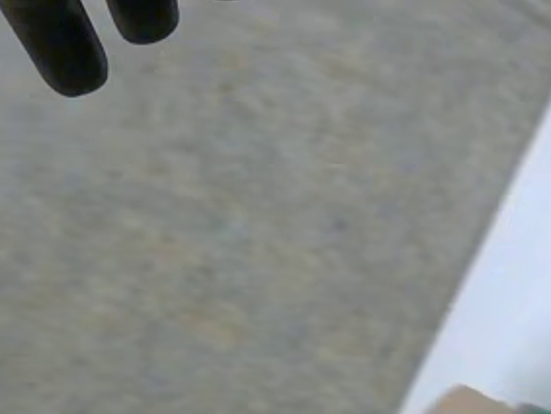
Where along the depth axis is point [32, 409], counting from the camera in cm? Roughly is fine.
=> 53
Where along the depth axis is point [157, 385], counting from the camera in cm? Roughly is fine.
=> 54
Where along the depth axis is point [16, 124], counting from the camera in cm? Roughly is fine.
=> 53
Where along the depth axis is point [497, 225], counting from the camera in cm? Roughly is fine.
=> 54
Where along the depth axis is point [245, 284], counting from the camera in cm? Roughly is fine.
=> 54
